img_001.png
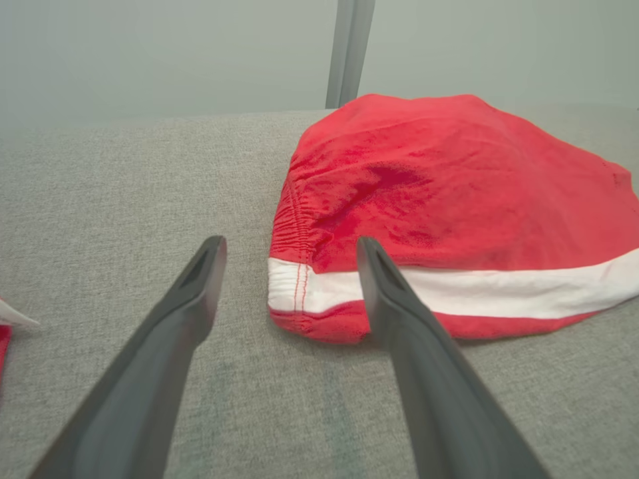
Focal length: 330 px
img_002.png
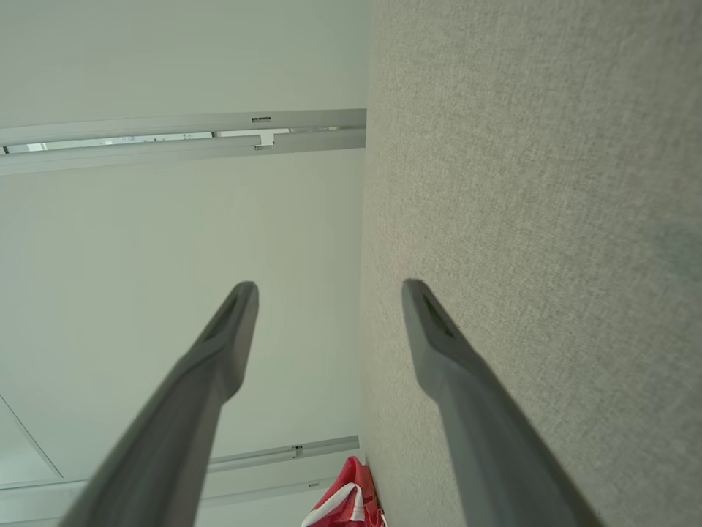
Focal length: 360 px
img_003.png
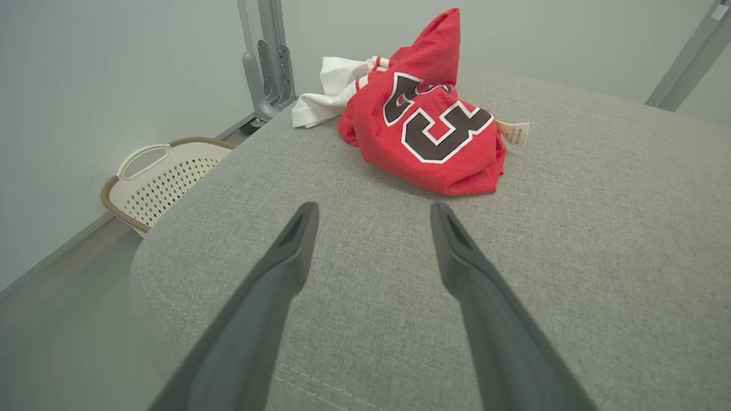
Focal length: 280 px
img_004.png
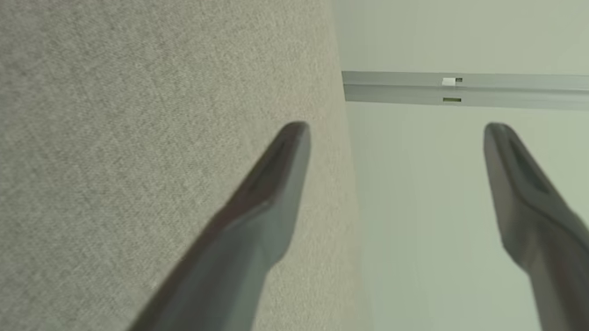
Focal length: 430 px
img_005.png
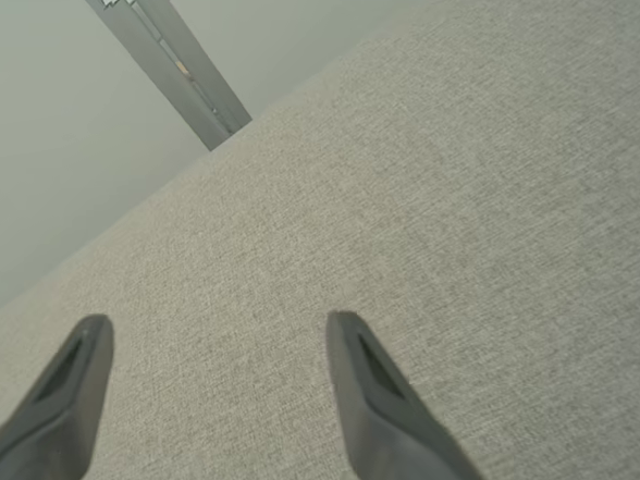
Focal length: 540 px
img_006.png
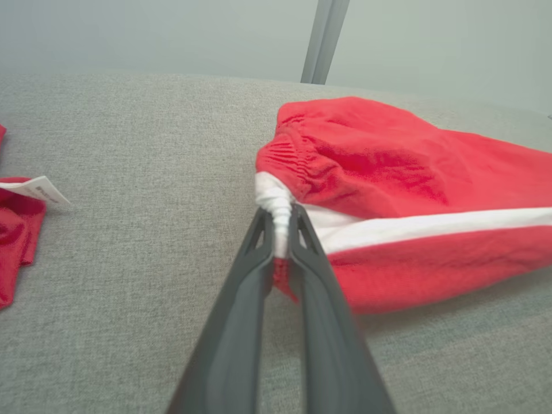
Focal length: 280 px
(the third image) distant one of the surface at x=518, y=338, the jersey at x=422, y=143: The jersey at x=422, y=143.
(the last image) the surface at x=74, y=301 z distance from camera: 140 mm.
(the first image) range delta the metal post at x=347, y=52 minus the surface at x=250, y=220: 424 mm.
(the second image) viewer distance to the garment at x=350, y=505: 513 mm.
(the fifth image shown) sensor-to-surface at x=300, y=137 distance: 359 mm.
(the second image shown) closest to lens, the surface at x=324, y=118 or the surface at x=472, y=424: The surface at x=472, y=424.
